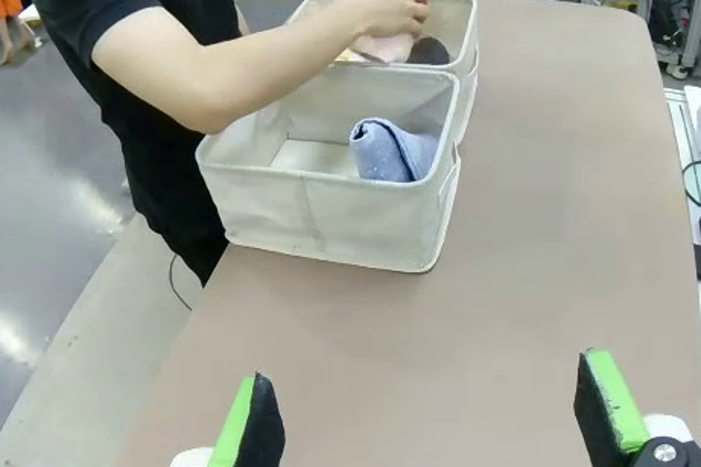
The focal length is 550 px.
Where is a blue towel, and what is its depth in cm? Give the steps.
Location: (390, 154)
Edge pixels: (381, 180), (398, 128)
Size in the image = sqrt((398 - 381)**2 + (180 - 128)**2) = 55 px
Real size ~ 5.8 cm
Distance = focal length * real size / size in the image = 550 * 5.8 / 55 = 58.0 cm
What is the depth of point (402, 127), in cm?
76.2
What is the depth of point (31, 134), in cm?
260.1
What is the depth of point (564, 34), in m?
0.986
